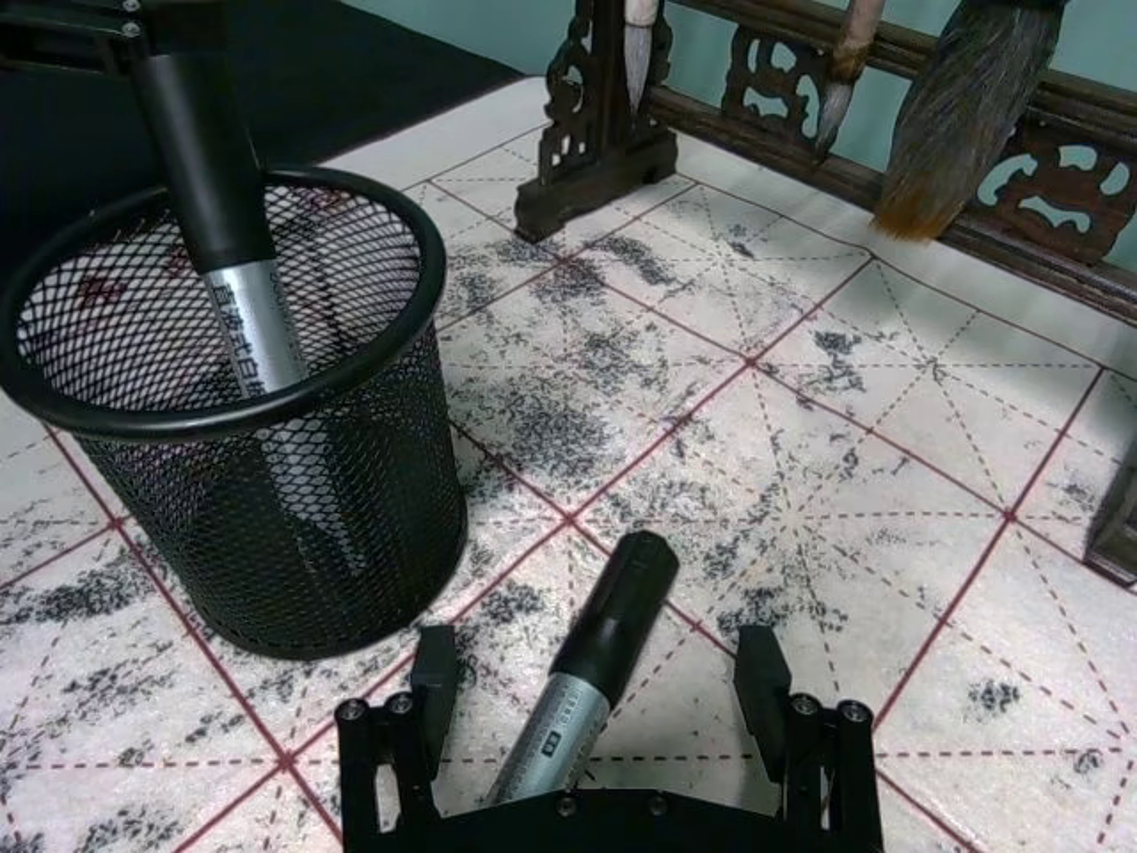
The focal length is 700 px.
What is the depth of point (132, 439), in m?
0.115
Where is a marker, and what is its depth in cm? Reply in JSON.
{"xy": [597, 656], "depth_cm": 16.9}
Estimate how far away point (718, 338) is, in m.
0.274
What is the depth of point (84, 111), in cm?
39.6
